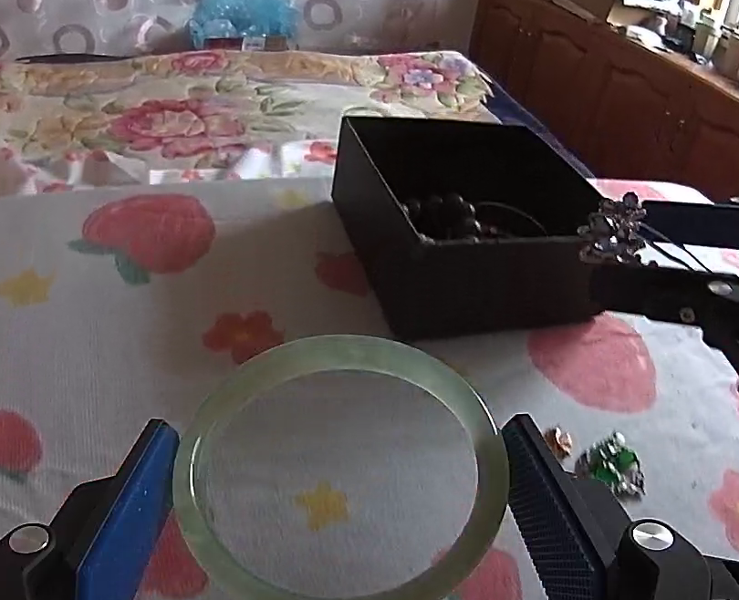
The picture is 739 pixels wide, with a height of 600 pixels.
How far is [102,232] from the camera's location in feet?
0.940

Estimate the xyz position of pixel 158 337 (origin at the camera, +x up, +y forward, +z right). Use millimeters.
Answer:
(-17, 236, -93)

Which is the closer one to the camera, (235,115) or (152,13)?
(235,115)

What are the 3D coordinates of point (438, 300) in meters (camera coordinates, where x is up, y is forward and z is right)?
(0.000, 0.246, 0.030)

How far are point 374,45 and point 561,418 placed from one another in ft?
6.933

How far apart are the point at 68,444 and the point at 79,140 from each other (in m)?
0.906

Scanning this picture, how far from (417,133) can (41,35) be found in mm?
1935

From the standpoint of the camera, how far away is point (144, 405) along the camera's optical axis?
8.21 inches

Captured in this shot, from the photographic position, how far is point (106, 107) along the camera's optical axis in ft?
3.404

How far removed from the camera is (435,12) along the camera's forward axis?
2.058 metres

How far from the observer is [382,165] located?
1.075 feet

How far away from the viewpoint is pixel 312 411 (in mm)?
222

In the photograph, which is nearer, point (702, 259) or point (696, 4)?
point (702, 259)

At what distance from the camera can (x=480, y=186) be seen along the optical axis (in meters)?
0.353

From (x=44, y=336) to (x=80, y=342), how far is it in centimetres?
1.9

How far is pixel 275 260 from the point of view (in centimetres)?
29.2

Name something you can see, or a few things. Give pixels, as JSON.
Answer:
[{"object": "jade bangle", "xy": [338, 479]}]

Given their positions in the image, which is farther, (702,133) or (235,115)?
(702,133)
